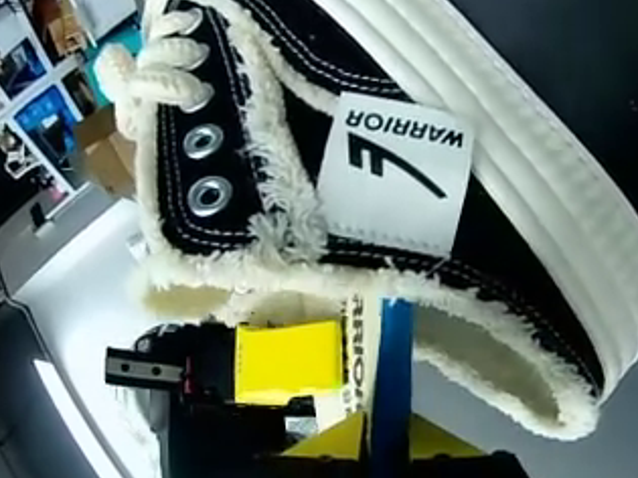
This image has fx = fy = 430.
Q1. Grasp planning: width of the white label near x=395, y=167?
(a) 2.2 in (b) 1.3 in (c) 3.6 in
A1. b

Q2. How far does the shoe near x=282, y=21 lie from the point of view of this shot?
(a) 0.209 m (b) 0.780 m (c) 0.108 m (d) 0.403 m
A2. c

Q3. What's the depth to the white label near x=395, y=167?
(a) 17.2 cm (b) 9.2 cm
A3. b

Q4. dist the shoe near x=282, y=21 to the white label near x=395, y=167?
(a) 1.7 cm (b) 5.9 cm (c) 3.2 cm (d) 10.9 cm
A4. b

